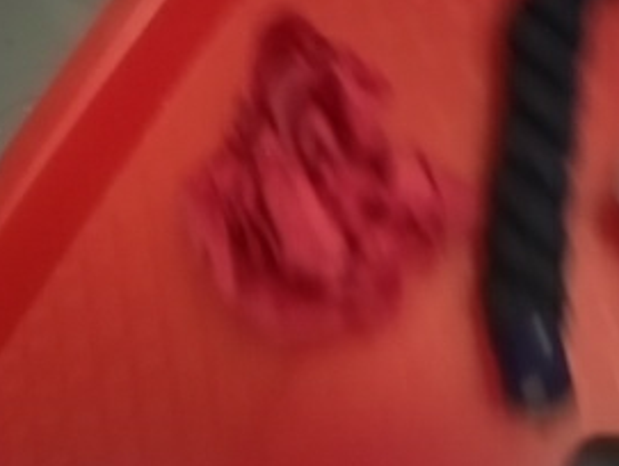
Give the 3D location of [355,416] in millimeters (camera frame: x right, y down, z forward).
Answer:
(8, 35, 143)

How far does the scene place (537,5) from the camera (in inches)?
5.80

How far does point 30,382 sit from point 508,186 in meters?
0.104

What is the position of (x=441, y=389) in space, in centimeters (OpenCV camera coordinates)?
(2.5, 3.0, 14.1)

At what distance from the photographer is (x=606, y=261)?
5.53 inches

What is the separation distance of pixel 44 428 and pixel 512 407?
9.4cm

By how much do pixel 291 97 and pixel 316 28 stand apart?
0.017 metres

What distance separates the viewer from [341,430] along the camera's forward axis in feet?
0.469

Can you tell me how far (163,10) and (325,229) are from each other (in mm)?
56

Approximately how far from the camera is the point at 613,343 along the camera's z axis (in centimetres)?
13.7

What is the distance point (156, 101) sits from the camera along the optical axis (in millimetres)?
164

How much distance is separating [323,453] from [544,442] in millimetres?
42

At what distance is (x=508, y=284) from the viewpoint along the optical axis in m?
0.134

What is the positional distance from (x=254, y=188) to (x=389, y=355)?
0.142 feet

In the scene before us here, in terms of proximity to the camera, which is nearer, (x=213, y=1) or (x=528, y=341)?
(x=528, y=341)

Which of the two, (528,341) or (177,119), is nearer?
(528,341)

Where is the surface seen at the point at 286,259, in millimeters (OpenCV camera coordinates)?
(-5, 5, 151)

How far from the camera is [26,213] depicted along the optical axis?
0.504 ft

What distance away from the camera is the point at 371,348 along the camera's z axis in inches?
5.71

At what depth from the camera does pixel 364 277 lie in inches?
5.77
